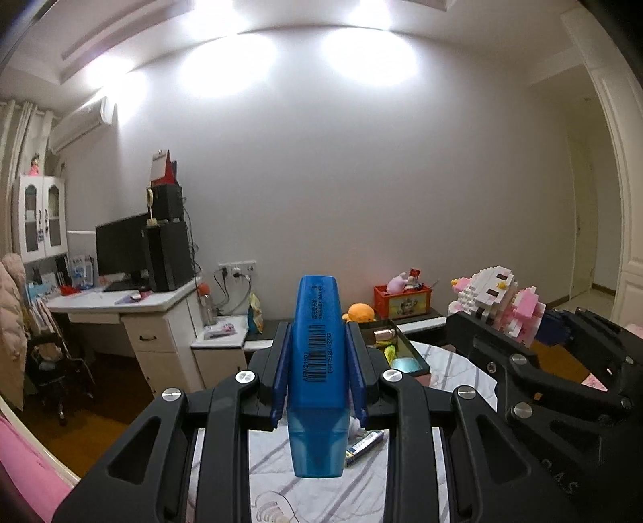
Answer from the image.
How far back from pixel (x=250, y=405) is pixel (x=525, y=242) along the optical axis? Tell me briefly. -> Depth-wise, pixel (x=525, y=242) exceeds pixel (x=250, y=405) by 1.56 m.
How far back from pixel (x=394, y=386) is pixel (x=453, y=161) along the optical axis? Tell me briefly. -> Depth-wise, pixel (x=453, y=161) exceeds pixel (x=394, y=386) by 1.40 m.
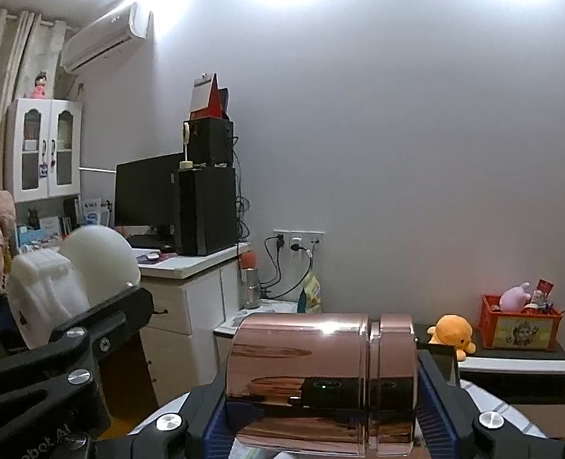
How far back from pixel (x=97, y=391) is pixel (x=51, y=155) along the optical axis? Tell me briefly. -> Depth-wise, pixel (x=51, y=155) exceeds pixel (x=97, y=391) by 1.85 m.
